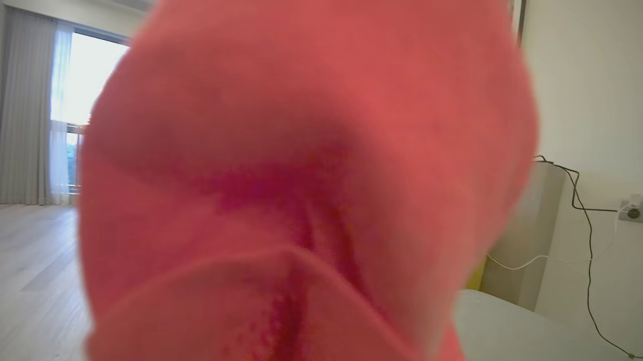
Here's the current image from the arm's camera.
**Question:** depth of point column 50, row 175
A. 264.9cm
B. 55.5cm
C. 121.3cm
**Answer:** A

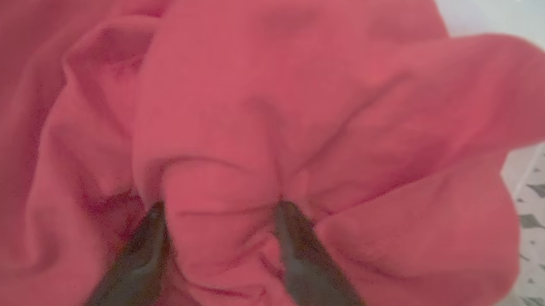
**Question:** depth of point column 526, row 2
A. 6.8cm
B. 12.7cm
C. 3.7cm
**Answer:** B

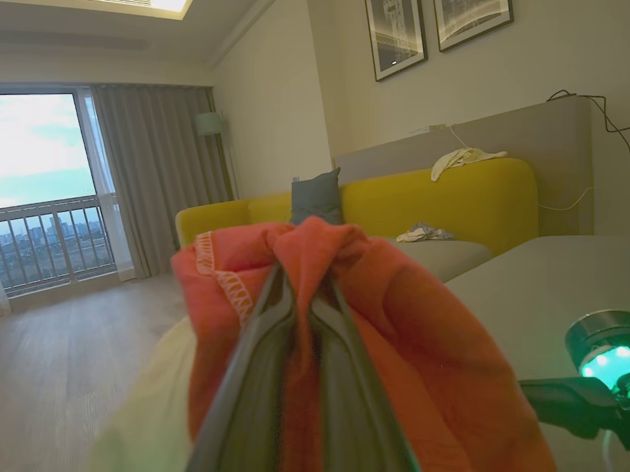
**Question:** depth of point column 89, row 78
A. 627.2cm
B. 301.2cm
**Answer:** B

